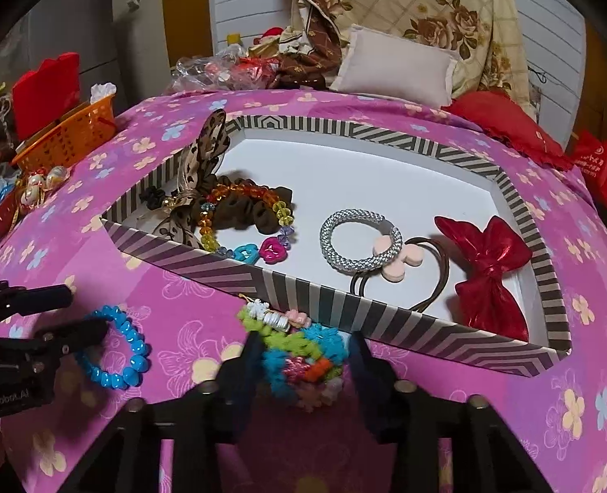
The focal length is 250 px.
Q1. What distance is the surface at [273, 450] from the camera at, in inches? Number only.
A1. 3

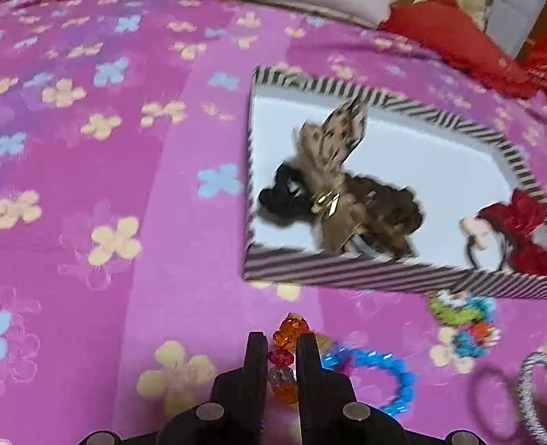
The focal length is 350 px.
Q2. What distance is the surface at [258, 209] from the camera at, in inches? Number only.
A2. 10

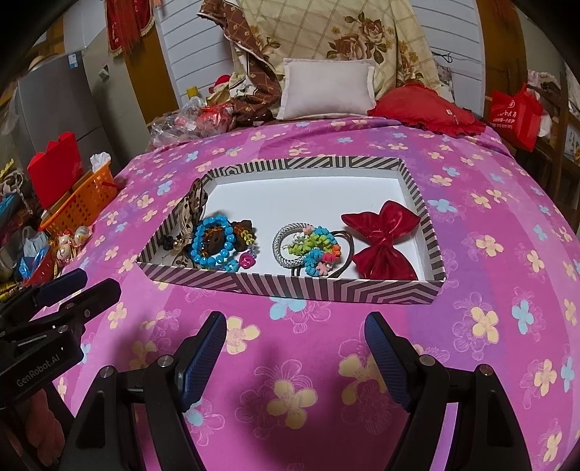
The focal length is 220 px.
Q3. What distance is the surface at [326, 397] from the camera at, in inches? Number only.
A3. 6

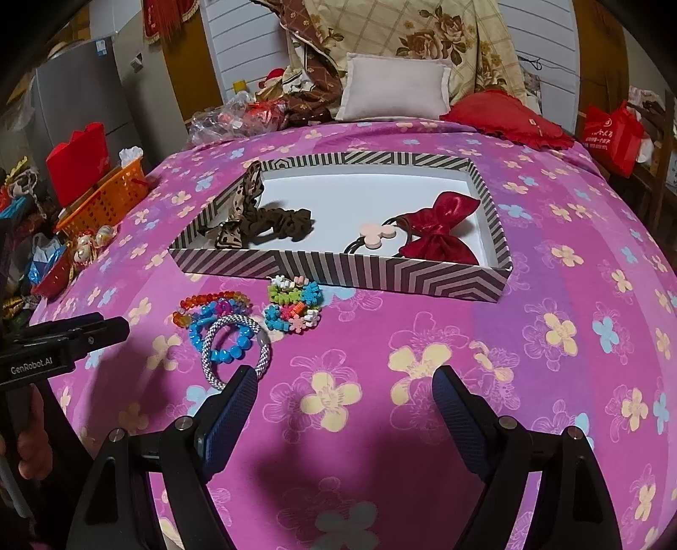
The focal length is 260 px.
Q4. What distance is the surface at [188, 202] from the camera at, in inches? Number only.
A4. 16

